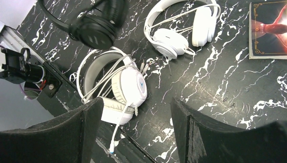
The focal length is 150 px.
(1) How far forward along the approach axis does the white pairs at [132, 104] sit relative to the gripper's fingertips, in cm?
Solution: 9.9 cm.
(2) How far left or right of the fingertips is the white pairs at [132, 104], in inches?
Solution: Left by 0.7 in.
